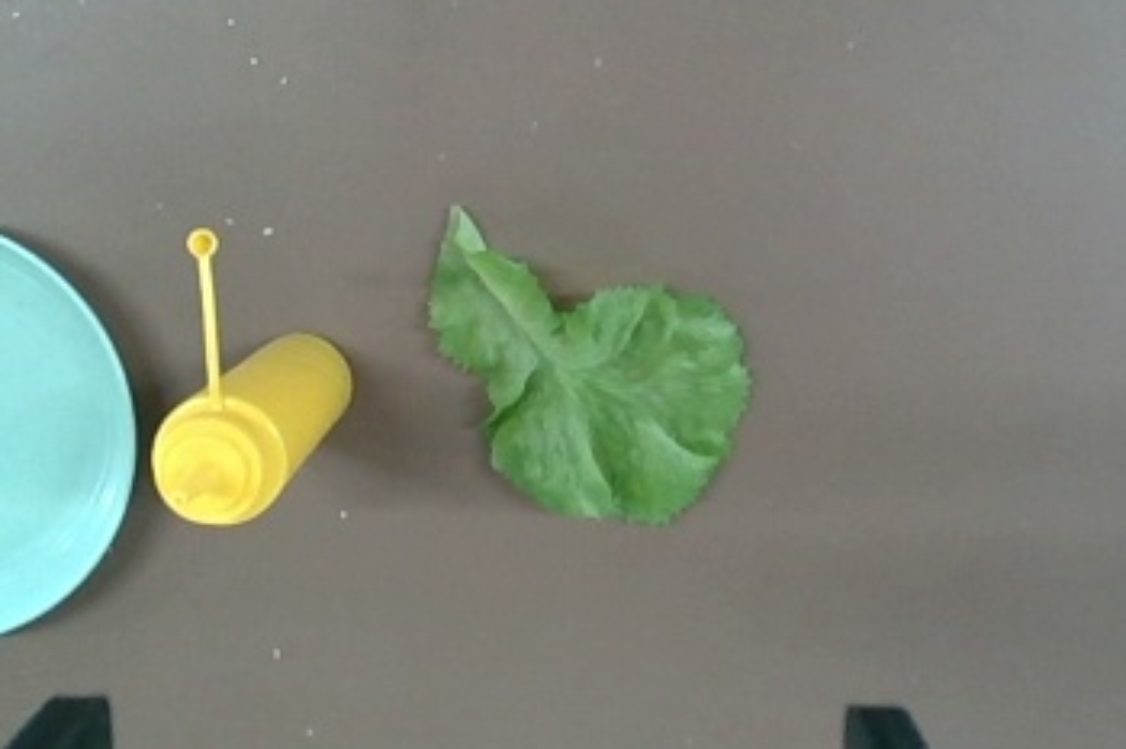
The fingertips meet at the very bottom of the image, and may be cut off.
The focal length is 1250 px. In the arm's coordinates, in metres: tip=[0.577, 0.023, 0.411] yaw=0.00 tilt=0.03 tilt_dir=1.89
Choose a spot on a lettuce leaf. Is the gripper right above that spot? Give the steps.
Lettuce leaf: at (616, 390)
Going straight down, the gripper lands at: (548, 340)
Offset right in the image ≈ 0.030 m
Offset up in the image ≈ -0.024 m
Image right, in the arm's axes = (cos(yaw), sin(yaw)) = (cos(0.00), sin(0.00)) = (1.000, 0.000)
Image up, in the arm's axes = (-sin(yaw), cos(yaw)) = (0.000, 1.000)
Move = offset right × image right + offset up × image up = 0.030 × (1.000, 0.000) + (-0.024) × (0.000, 1.000) = (0.030, -0.024) m
New position = tip + move = (0.577, 0.023) + (0.030, -0.024) = (0.607, -0.001) m
Distance to move = √(0.030² + (-0.024)²) = 0.038 m
Lined up (within 0.02 m)? 0.038 ≥ 0.02, so no
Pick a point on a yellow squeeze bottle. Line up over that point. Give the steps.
Yellow squeeze bottle: at (230, 445)
Going straight down, the gripper lands at: (548, 340)
Offset right in the image ≈ -0.107 m
Offset up in the image ≈ -0.017 m
Image right, in the arm's axes = (cos(yaw), sin(yaw)) = (cos(0.00), sin(0.00)) = (1.000, 0.000)
Image up, in the arm's axes = (-sin(yaw), cos(yaw)) = (0.000, 1.000)
Move = offset right × image right + offset up × image up = -0.107 × (1.000, 0.000) + (-0.017) × (0.000, 1.000) = (-0.107, -0.017) m
New position = tip + move = (0.577, 0.023) + (-0.107, -0.017) = (0.470, 0.006) m
Distance to move = √((-0.107)² + (-0.017)²) = 0.108 m
Lined up before the move (within 0.02 m)? 0.108 ≥ 0.02, so no
